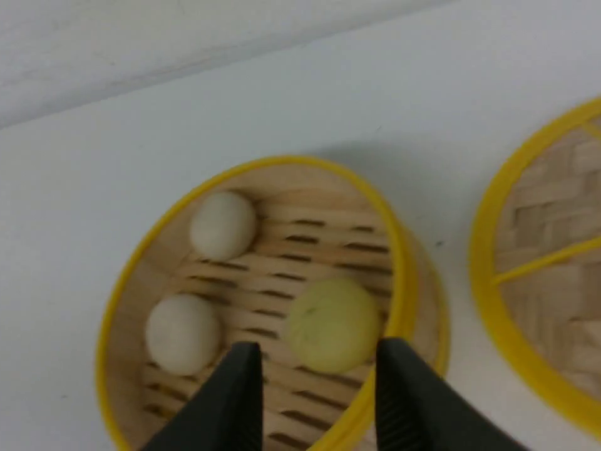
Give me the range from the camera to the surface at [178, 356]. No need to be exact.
36 cm

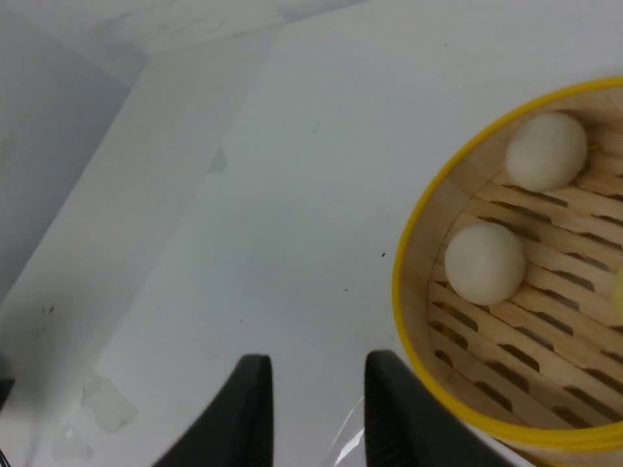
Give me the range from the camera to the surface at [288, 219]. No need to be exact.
66 cm

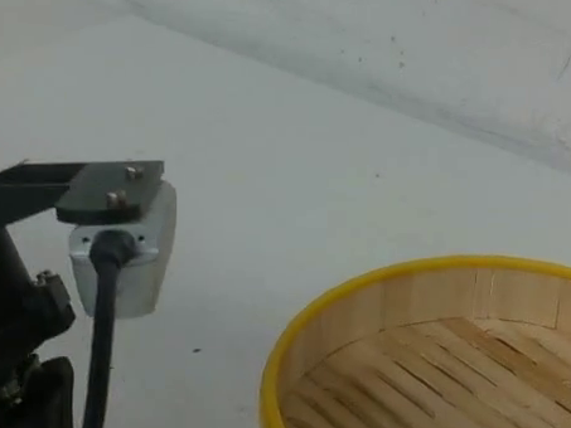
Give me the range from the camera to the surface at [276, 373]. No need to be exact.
53 cm

